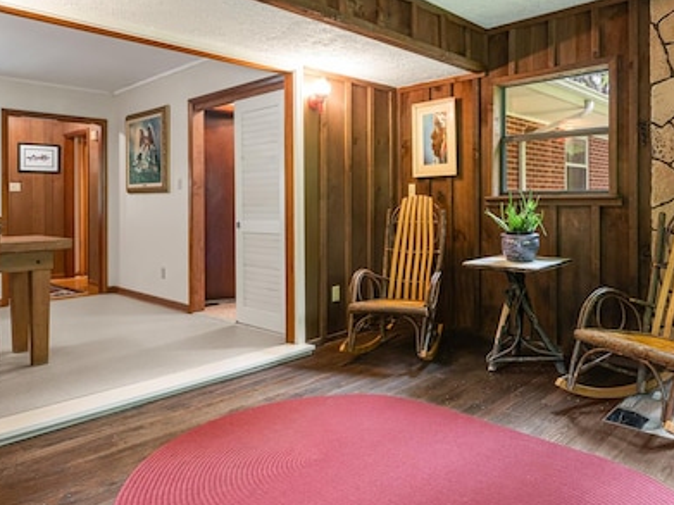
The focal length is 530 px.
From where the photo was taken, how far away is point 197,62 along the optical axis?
539 centimetres

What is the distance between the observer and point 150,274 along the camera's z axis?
20.5 ft

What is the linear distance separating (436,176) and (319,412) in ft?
7.84

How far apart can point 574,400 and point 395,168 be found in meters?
2.59

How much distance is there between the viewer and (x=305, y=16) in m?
2.87

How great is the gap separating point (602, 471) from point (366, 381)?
1542 mm

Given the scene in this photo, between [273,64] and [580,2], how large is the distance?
2.16 metres

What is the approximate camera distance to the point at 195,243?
5.60 metres

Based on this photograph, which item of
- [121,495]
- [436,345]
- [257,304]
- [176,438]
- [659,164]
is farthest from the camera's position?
[257,304]

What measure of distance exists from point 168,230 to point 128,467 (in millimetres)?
3926

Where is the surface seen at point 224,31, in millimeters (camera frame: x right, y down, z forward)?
(-646, -1308, 3218)

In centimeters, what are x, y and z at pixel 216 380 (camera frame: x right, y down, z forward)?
(-72, 78, 335)

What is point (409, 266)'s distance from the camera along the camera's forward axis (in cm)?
411

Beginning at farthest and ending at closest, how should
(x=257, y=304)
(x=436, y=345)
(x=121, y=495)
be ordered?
(x=257, y=304), (x=436, y=345), (x=121, y=495)

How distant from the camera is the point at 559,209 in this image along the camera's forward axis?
361 centimetres

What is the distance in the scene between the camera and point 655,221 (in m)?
3.12

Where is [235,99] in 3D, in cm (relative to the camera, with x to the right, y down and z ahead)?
(-90, -140, 494)

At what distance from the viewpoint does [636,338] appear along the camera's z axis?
2572mm

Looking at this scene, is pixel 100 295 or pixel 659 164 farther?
pixel 100 295

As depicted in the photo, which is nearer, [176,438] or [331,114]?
[176,438]

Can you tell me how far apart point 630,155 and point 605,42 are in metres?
0.79

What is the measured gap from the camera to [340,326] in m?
4.36
